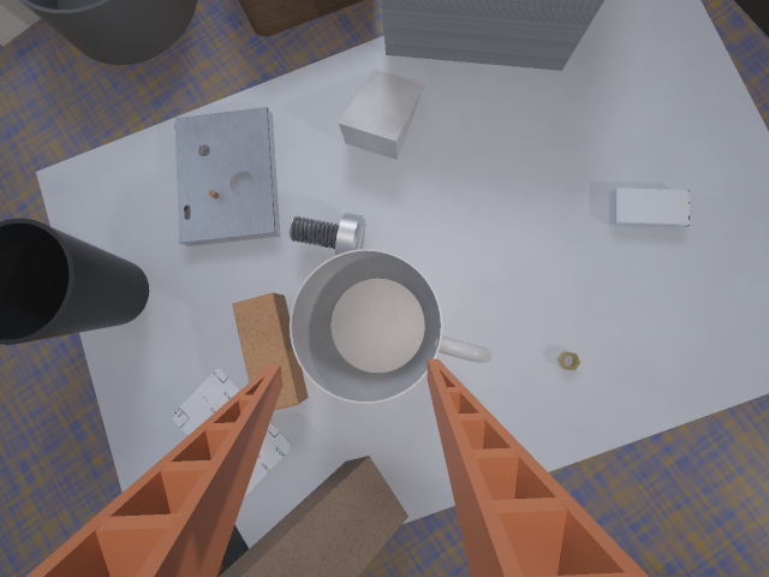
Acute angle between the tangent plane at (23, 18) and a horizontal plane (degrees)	90
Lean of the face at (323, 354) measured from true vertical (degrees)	4
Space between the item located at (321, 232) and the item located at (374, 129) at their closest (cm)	5.8
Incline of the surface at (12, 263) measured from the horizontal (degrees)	82
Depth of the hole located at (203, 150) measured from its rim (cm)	0.6
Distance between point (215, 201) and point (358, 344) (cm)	16.1
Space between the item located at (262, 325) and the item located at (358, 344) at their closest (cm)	2.6
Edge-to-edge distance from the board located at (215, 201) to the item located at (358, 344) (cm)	6.8
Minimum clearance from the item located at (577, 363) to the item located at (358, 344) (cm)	6.8
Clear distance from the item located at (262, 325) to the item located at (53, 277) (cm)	7.9
